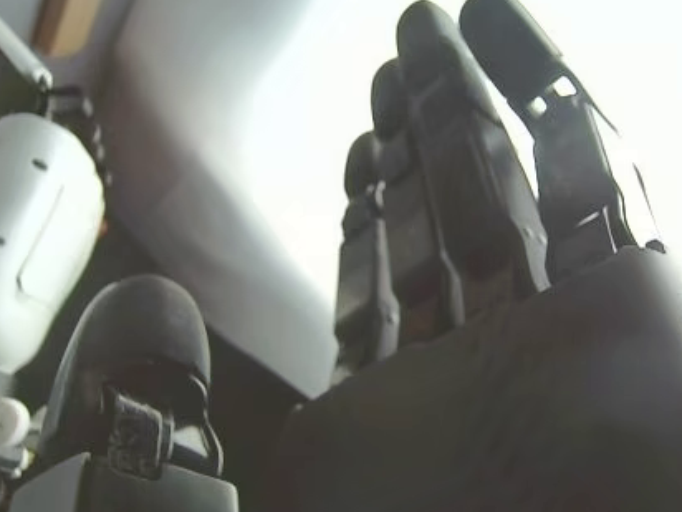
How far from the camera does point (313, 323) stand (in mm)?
598

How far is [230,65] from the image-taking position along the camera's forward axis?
46.2 centimetres

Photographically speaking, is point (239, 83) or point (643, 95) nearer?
point (643, 95)

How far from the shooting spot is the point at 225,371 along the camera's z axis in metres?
0.63

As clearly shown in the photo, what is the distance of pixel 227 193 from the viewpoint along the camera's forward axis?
0.54m

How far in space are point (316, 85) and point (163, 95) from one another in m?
0.15

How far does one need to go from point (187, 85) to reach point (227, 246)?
0.17 m

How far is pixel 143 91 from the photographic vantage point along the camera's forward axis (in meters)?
0.50

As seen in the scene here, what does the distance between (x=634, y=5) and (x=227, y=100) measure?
0.32 m

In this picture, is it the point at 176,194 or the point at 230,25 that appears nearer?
the point at 230,25

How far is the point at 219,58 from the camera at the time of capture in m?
0.46

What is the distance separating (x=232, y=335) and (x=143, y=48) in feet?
1.05

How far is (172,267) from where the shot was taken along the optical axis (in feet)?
2.05

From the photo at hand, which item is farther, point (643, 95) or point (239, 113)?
point (239, 113)

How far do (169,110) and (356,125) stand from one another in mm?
174

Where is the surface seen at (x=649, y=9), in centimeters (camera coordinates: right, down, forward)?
(20.2, -16.2, 33.8)

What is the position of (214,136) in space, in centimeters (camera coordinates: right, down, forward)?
(-11.4, -10.8, 50.8)

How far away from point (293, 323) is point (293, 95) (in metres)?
0.26

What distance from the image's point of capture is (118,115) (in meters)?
0.53

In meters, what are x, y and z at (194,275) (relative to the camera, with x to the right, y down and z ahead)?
(-0.160, 0.022, 0.619)

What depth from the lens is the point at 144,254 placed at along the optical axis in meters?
0.62
